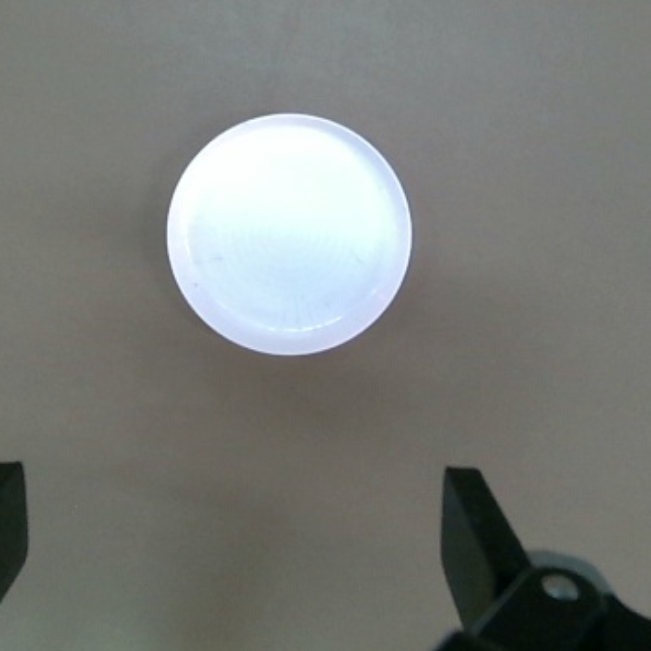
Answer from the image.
[INFO] the pale pink round plate seen at x=287, y=232 in-plane fingertip correction (inches): 0.6 right / 0.4 up
[INFO] the pale pink round plate seen at x=287, y=232 forward distance from tips along the tool axis (inches): 15.2
